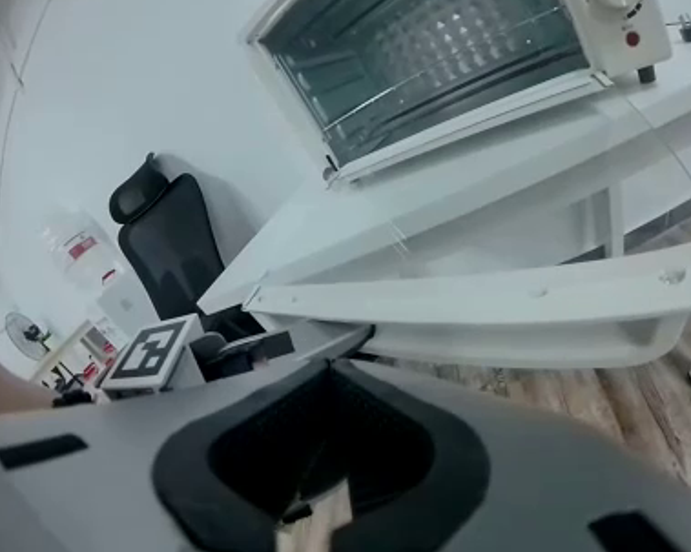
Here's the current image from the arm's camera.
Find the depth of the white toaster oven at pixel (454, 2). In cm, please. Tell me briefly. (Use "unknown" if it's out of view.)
Measured from the camera, the white toaster oven at pixel (454, 2) is 29.2 centimetres away.
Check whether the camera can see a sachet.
No.
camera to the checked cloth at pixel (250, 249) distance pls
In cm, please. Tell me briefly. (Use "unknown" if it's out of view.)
unknown
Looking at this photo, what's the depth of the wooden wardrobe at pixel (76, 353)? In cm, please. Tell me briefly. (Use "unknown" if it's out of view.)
unknown
